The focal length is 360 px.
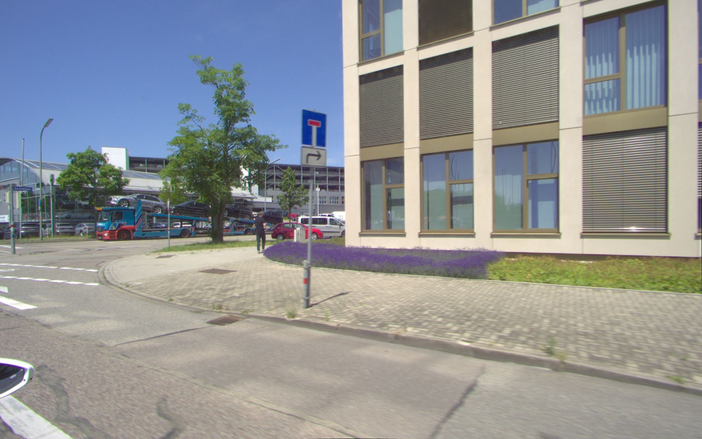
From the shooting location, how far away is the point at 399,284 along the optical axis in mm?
8873

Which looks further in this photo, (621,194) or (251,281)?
(621,194)

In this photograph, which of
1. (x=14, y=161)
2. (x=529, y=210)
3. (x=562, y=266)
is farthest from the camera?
(x=14, y=161)

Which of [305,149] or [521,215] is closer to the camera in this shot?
[305,149]

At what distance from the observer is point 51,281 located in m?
10.3

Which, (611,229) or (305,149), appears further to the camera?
(611,229)

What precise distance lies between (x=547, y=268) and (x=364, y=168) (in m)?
8.49

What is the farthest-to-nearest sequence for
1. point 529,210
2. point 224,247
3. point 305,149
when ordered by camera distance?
point 224,247
point 529,210
point 305,149

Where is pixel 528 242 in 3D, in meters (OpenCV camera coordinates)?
(5.99, 0.52, 12.12)

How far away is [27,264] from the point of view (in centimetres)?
1416

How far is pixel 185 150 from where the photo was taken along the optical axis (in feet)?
67.7

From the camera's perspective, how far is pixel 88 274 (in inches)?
476

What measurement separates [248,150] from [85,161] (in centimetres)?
1924

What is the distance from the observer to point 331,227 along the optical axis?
30757 millimetres

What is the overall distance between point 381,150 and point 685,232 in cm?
1001

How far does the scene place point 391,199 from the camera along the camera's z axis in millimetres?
18551

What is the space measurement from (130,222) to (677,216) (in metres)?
36.0

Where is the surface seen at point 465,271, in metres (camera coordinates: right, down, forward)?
(2.90, 1.11, 9.14)

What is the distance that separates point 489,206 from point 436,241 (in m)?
2.32

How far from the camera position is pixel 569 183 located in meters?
11.5

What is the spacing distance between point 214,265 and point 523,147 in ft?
38.3

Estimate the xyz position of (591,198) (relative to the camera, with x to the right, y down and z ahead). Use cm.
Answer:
(758, -86, 1134)

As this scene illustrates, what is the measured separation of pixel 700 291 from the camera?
273 inches
